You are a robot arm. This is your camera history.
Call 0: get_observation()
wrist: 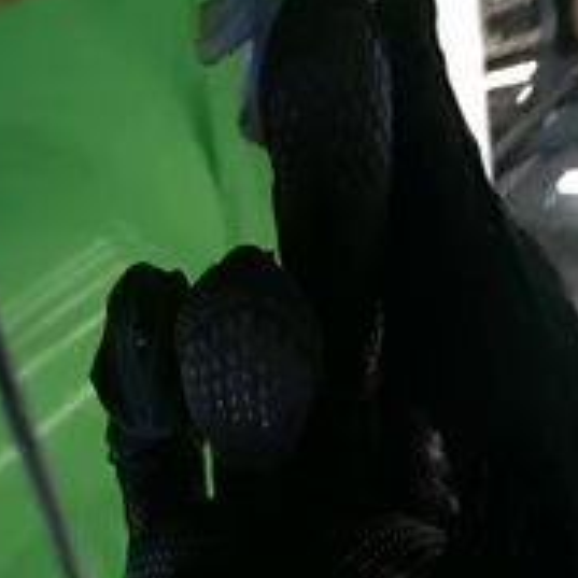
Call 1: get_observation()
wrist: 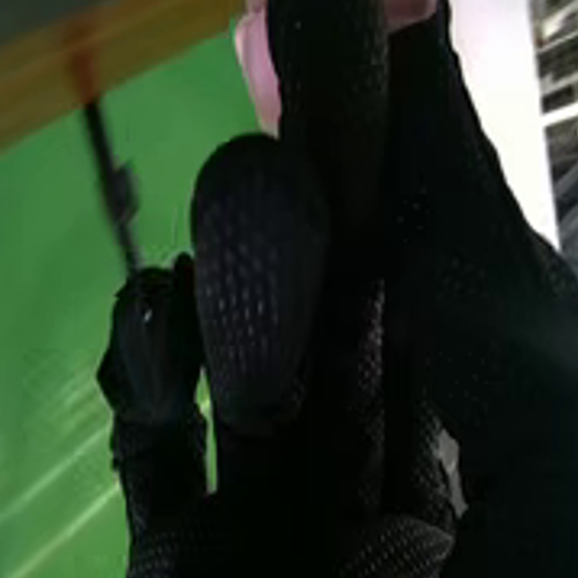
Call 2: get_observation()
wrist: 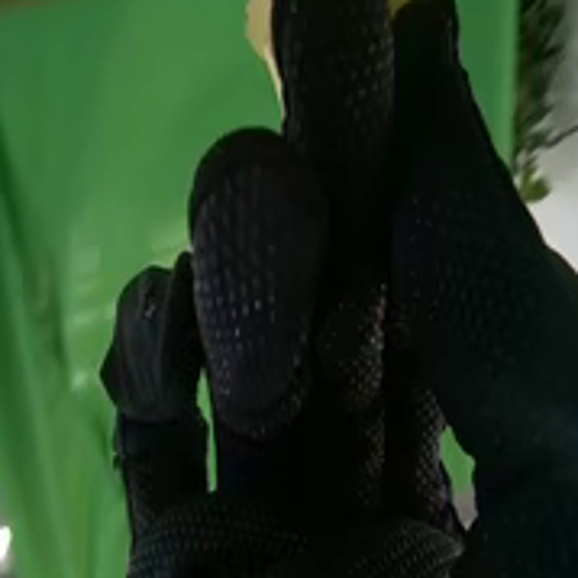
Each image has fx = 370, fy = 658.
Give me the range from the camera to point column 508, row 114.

121.8 centimetres

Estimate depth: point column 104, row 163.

111.5 centimetres

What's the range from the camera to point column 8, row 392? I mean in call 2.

111.4 centimetres

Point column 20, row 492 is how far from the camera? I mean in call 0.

108.9 centimetres

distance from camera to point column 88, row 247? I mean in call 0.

109.0 centimetres

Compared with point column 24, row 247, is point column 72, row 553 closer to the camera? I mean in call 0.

yes

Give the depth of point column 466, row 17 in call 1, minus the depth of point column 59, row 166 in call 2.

101.2 centimetres

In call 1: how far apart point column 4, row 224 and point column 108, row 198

92.7 centimetres

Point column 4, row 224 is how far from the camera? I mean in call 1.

103.6 centimetres

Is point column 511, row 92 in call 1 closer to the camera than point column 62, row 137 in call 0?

no

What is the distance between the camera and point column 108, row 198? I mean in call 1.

36.7 centimetres

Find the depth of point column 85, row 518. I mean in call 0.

114.7 centimetres

